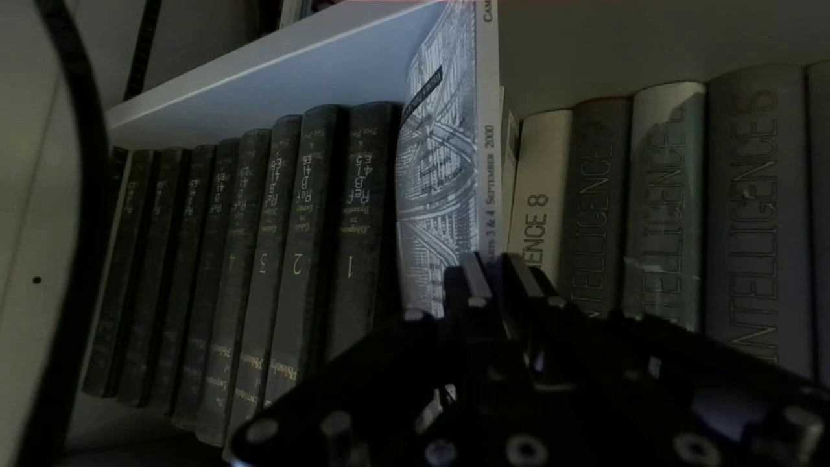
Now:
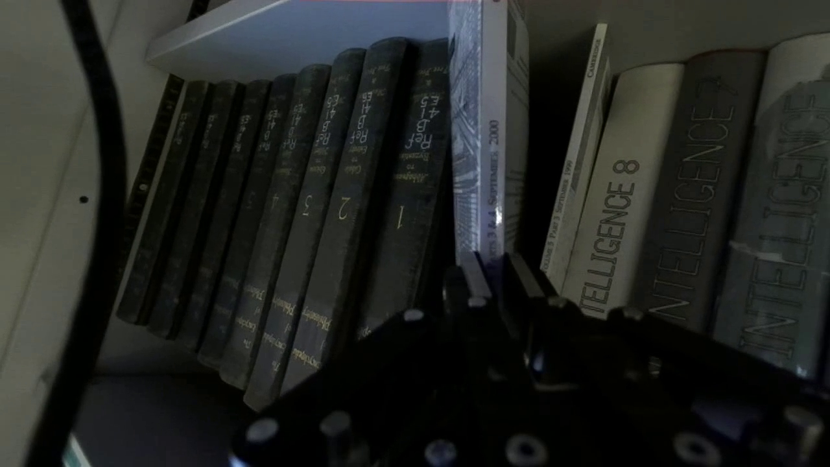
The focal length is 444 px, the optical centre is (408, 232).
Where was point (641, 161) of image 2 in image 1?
[549, 195]
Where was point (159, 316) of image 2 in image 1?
[127, 385]
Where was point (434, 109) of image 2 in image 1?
[368, 166]
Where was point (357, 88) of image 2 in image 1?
[297, 152]
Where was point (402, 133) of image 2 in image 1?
[342, 190]
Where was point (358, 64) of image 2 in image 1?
[295, 129]
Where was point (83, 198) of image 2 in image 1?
[36, 279]
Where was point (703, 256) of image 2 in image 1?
[605, 272]
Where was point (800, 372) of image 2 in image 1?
hidden
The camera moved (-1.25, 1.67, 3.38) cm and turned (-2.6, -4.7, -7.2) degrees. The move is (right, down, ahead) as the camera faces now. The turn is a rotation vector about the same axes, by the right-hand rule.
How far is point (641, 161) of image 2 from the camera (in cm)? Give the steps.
In image 1: (549, 195)
Lens distortion: small
With the camera's turn undone = (549, 195) rotated by (2.6, 4.7, 7.2) degrees = (596, 194)
Shift in x = 596 - 641 = -45 px
Pixels from centre = 596 - 408 = 188 px
Depth = (focal length * move right - pixels from centre * move ahead) / shift = (444 * (-1.25) - 188 * 3.38) / (-45) = (-555 - 635.44) / (-45) = -1190.44 / (-45) = 26.5 cm
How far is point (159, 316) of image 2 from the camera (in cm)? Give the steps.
In image 1: (127, 385)
Lens distortion: small
With the camera's turn undone = (127, 385) rotated by (2.6, 4.7, 7.2) degrees = (164, 324)
Shift in y = 324 - 316 = 8 px, too small to triangulate
Depth by eye: about 46.6 cm
